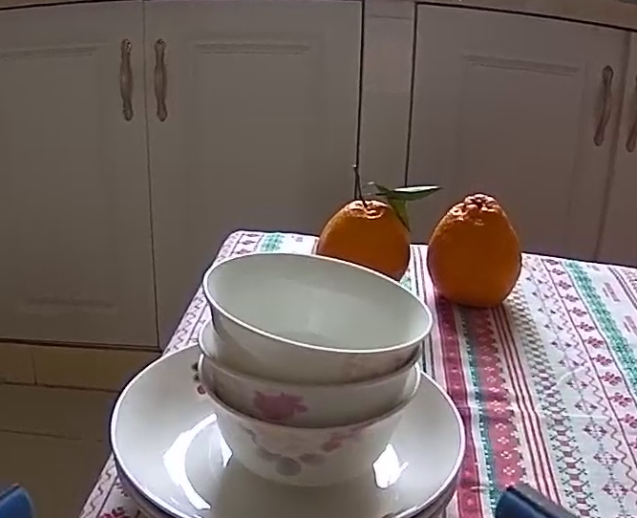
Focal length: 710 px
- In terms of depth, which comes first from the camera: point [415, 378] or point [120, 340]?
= point [415, 378]
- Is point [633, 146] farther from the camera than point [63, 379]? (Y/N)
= N
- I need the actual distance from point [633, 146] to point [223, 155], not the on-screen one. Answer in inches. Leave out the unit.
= 29.1
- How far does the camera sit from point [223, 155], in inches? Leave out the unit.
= 48.6
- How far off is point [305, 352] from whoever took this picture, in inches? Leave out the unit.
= 11.4
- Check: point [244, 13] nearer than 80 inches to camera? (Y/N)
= Y
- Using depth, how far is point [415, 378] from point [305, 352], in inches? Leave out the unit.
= 2.7
